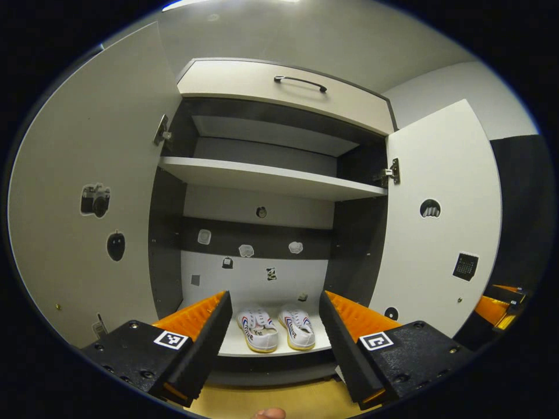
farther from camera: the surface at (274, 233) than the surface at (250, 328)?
Yep
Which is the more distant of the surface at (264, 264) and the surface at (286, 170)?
surface at (264, 264)
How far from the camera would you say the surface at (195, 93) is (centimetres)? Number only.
27.6
